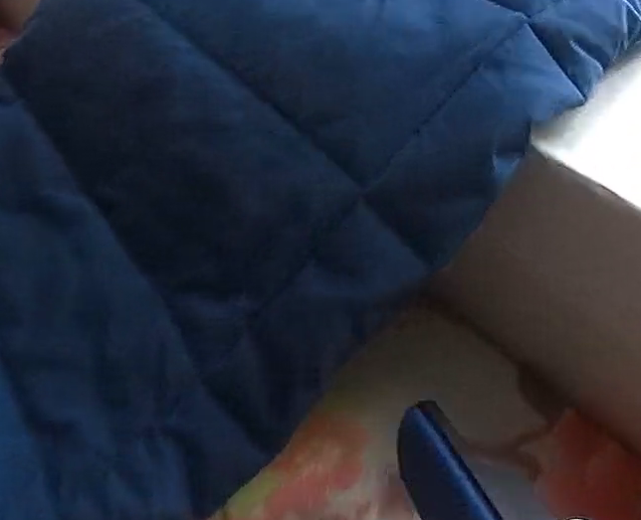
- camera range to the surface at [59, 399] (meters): 0.146
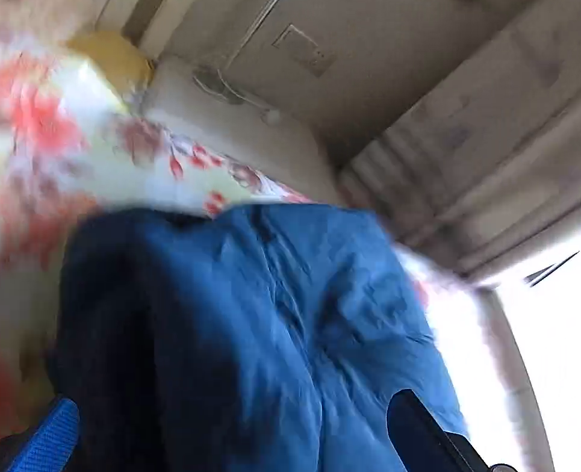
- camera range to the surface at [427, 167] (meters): 0.952
